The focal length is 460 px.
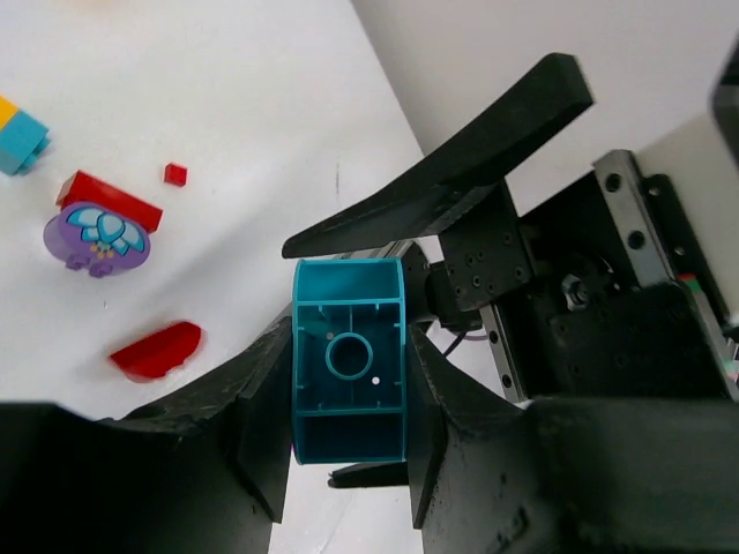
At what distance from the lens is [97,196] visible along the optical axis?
1.055ft

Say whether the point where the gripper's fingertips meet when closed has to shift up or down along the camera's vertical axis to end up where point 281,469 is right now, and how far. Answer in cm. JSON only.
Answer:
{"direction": "down", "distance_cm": 2.9}

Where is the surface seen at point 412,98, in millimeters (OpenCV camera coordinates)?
(73, -307, 760)

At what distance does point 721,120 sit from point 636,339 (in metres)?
0.07

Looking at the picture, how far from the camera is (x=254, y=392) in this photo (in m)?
0.09

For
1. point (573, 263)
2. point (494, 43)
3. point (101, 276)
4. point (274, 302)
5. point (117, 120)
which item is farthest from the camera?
point (494, 43)

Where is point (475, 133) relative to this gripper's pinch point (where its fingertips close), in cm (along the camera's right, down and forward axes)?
(4.3, -6.9, 0.9)

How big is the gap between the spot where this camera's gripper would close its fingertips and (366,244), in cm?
6.2

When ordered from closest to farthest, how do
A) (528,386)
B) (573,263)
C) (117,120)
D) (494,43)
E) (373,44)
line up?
(573,263)
(528,386)
(117,120)
(494,43)
(373,44)

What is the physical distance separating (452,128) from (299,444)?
2.348ft

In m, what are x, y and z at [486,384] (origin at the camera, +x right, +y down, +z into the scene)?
(0.204, 0.180, 0.787)

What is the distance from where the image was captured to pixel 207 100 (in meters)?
0.44

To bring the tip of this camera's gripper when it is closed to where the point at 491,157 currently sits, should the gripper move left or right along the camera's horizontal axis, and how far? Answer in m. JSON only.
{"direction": "right", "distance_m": 0.048}

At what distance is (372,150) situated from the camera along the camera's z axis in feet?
2.12

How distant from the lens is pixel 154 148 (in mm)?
393

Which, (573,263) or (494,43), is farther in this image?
(494,43)

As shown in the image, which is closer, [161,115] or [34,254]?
[34,254]

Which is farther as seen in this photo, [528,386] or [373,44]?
[373,44]

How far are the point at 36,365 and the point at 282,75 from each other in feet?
1.29

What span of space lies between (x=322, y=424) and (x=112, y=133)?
0.34 m

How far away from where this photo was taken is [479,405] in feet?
0.26

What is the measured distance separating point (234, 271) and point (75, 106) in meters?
0.18

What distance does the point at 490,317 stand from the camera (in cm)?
20.4

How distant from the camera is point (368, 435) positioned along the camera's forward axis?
0.14m

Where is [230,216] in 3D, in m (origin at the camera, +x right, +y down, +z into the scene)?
(-0.136, -0.063, 0.442)

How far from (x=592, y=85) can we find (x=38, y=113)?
64.1 centimetres

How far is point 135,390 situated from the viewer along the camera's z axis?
0.35 metres
